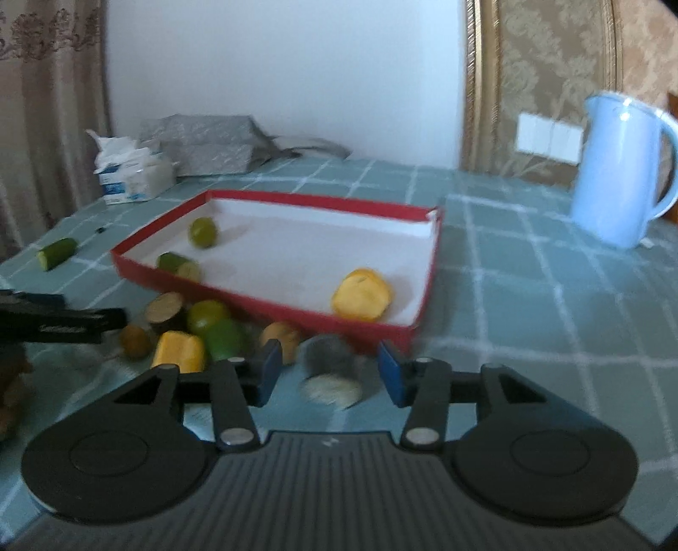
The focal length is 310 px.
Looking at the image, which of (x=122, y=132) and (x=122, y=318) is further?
(x=122, y=132)

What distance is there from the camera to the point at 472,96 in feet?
1.843

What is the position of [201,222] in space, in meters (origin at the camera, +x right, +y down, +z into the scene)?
(-0.143, -0.052, 0.333)

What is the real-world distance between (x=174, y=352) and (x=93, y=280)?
228 mm

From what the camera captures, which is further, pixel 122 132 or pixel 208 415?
pixel 122 132

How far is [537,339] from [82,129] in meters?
1.387

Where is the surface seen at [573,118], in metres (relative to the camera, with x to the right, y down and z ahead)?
(0.564, -0.349, 0.505)

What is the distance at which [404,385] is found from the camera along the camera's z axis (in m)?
0.090

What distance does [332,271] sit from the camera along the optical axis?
301 millimetres

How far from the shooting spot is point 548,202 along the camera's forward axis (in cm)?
46.2

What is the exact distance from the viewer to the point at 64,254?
34.1 cm

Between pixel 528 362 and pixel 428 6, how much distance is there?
79.6 cm

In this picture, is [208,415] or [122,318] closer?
[208,415]

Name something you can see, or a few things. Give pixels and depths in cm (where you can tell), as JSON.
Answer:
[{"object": "tray", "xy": [271, 199], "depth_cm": 40.3}, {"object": "blurred dark cucumber stub", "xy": [328, 360]}, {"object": "pale blue kettle", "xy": [619, 169]}]

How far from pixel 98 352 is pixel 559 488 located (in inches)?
11.63

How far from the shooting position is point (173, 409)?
6.7 centimetres

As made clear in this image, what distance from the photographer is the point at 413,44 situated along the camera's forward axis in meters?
0.614

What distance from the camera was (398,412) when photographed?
0.574 feet
